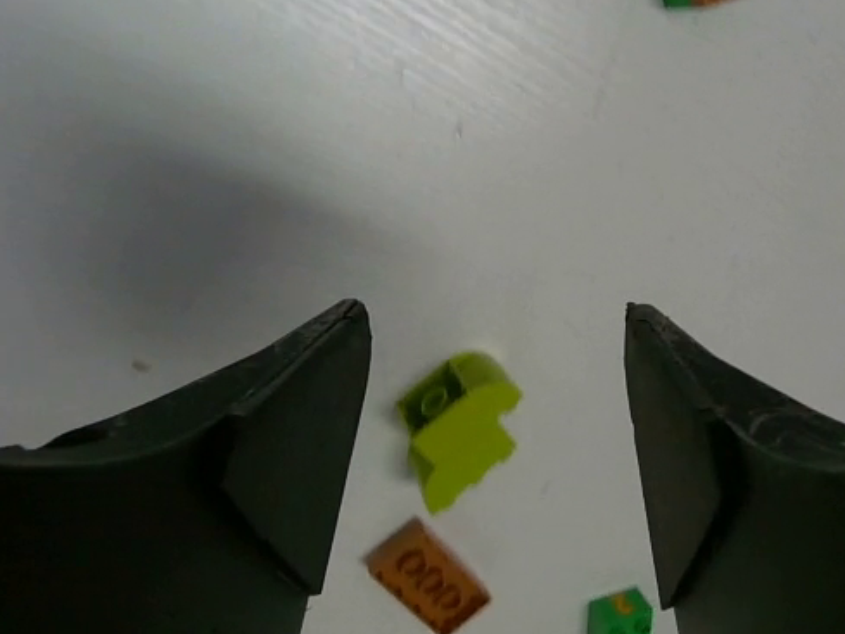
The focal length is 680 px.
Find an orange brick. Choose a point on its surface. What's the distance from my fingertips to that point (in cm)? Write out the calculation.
Where the fingertips would meet: pixel (494, 318), depth ~ 14.9 cm
Orange brick: pixel (412, 564), depth ~ 32.2 cm
Ahead = object depth - fingertip depth = 32.2 - 14.9 = 17.3 cm
Right of the fingertips ~ -4.6 cm
Down from the fingertips ~ 13.7 cm
Distance = sqrt(ahead**2 + right**2 + down**2) = sqrt(17.3**2 + (-4.6)**2 + 13.7**2) = 22.5 cm
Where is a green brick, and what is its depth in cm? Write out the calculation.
Location: (619, 619)
Edge pixels: (588, 618), (652, 618)
Apparent size = 652 - 588 = 64 px
True size ~ 3.7 cm
Depth = focal length * true size / apparent size = 680 * 3.7 / 64 = 39.3 cm
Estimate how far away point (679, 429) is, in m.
0.098
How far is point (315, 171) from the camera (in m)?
0.261
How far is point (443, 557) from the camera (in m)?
0.327
